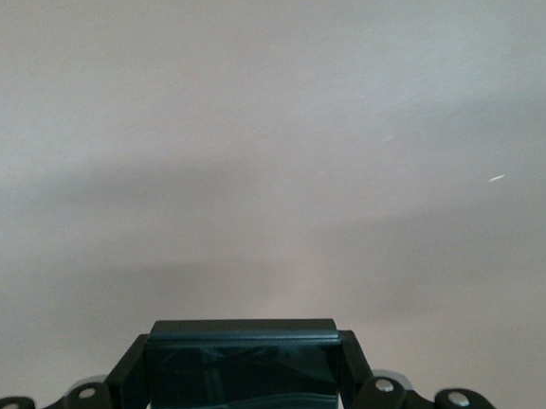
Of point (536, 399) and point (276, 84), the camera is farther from point (536, 399).
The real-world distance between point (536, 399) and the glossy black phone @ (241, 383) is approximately 352 mm.
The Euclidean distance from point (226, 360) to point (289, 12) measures 240 mm.
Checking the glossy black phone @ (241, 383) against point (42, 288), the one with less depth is the glossy black phone @ (241, 383).
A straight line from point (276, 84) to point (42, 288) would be 248 mm long.
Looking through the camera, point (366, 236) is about 301 mm away.
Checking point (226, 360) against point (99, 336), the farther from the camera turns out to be point (99, 336).
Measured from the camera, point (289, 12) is 266 mm away.
